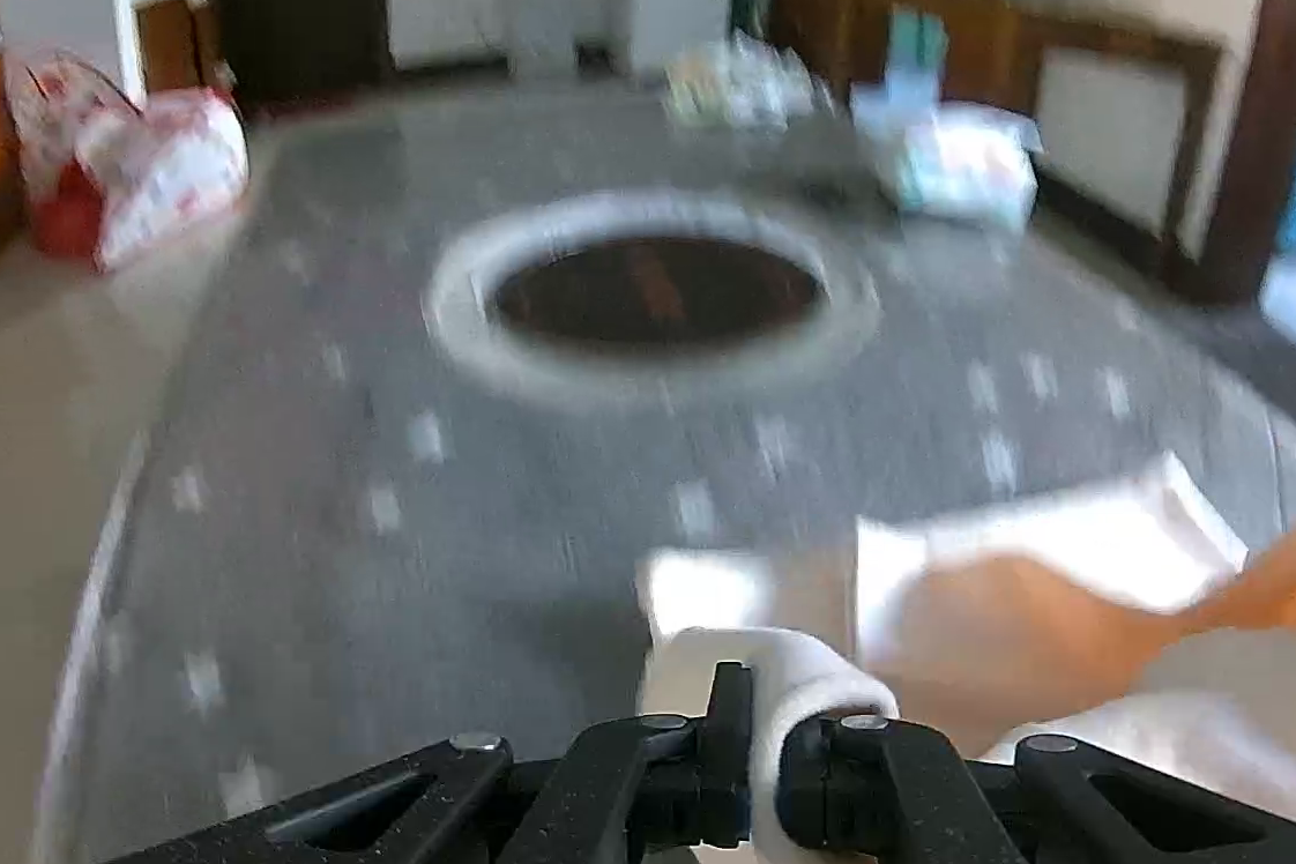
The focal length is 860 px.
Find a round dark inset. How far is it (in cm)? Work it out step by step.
Pixel: (661, 291)
Edges: (493, 299), (822, 290)
Span in the image = sqrt((822 - 493)^2 + (299 - 290)^2) = 329 px
Real span: about 23.0 cm
Distance from the camera = focal length * real span / span in the image = 860 * 23.0 / 329 = 60.1 cm
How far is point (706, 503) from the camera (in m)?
0.41
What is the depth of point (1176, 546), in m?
0.38
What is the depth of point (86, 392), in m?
1.62
